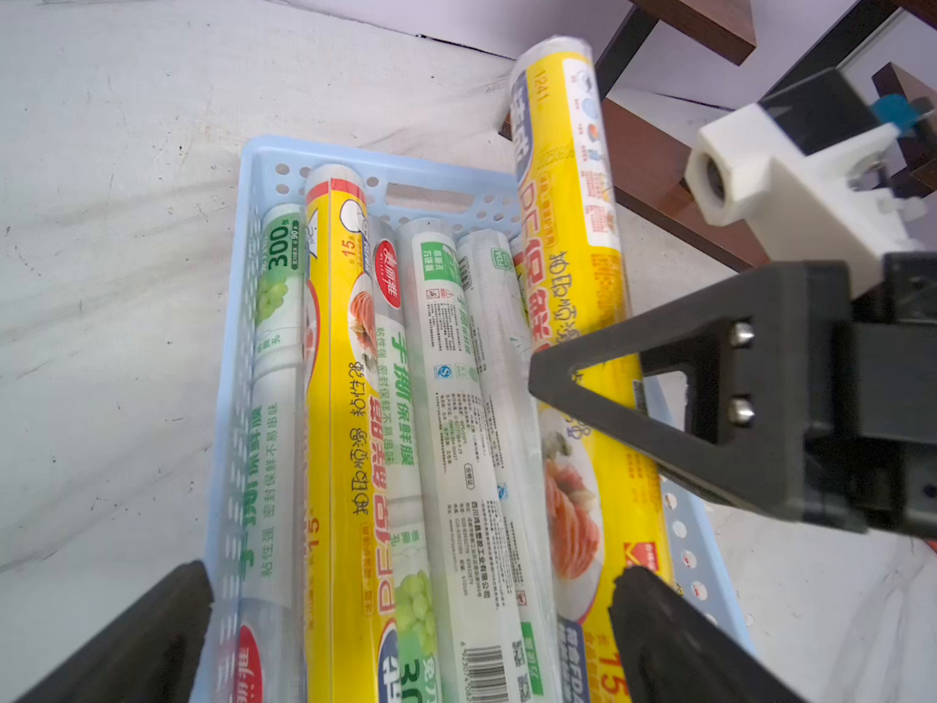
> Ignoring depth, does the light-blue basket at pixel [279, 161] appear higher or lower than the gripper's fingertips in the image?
higher
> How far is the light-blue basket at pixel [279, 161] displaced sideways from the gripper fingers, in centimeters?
left by 8.8
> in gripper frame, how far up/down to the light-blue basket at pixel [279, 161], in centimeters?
up by 6.9
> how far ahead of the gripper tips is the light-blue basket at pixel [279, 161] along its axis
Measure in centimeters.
22.8
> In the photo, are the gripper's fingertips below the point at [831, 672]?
no
